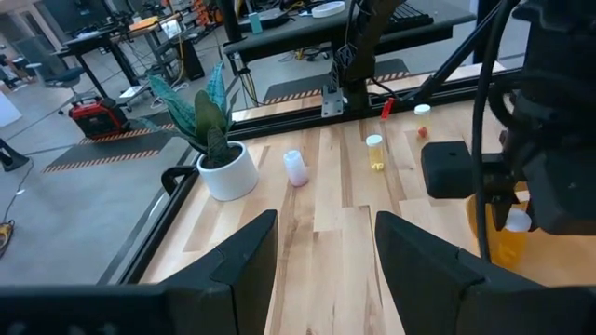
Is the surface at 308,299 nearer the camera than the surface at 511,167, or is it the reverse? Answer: the surface at 511,167
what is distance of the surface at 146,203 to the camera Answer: 214.8 centimeters
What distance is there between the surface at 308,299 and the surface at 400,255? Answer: 31.5 centimeters
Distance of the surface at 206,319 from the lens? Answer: 4.7 centimeters
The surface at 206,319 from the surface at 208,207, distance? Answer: 54.4 centimeters
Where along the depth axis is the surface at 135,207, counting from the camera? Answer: 213.7 centimeters
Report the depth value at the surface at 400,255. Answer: 8.5 centimeters
